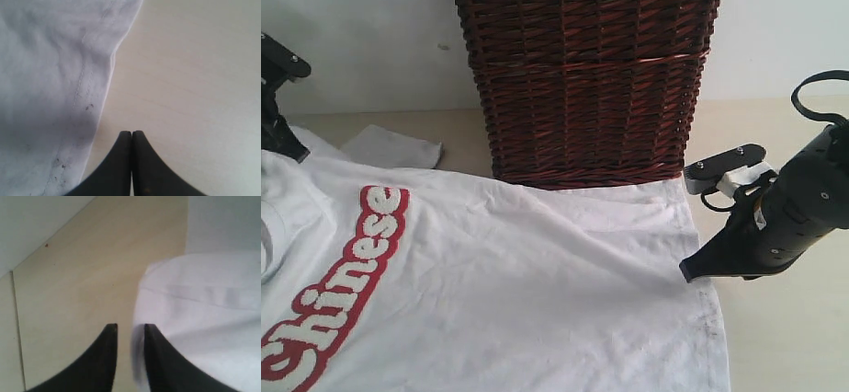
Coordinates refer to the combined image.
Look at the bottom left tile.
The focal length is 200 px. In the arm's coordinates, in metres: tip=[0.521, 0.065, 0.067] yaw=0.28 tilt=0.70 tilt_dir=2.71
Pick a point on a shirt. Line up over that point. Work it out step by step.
Shirt: at (204, 318)
Spot straight below the gripper: (183, 323)
Gap right in the picture: about 0.020 m
Gap up in the picture: about 0.007 m
Picture right, in the arm's axes = (cos(yaw), sin(yaw)) = (cos(0.28), sin(0.28)) = (0.961, 0.276)
Picture up, in the arm's axes = (-sin(yaw), cos(yaw)) = (-0.276, 0.961)
Move = gap right * picture right + gap up * picture up = 0.020 * (0.961, 0.276) + 0.007 * (-0.276, 0.961) = (0.017, 0.012) m
Target = tip + move = (0.521, 0.065) + (0.017, 0.012) = (0.538, 0.077) m
Distance to move = sqrt(0.017^2 + 0.012^2) = 0.021 m
Already lined up (within 0.02 m)? 0.021 >= 0.02, so no
